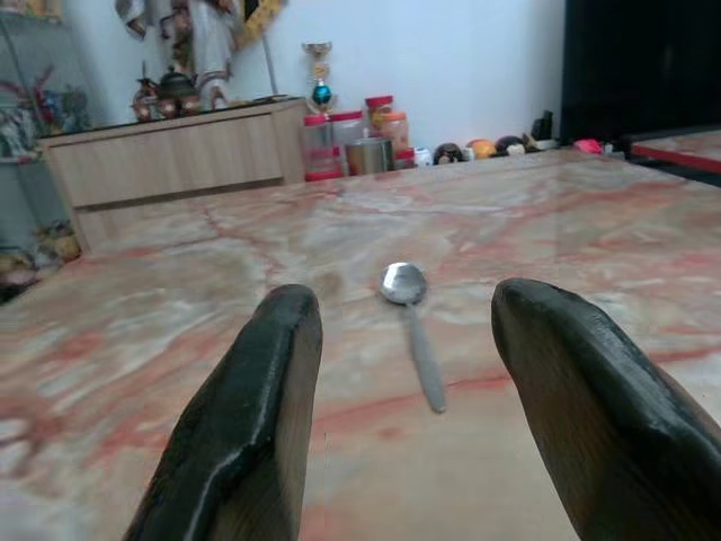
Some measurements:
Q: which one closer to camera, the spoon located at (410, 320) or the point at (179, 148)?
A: The spoon located at (410, 320).
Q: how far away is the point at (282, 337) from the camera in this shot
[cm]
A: Roughly 7.3cm.
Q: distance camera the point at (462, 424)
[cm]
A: Roughly 23.6cm.
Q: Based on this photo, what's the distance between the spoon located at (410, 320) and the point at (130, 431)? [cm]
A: Roughly 19.9cm.
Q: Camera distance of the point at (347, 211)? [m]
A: Roughly 0.678m.
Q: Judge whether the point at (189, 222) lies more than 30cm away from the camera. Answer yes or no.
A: Yes.
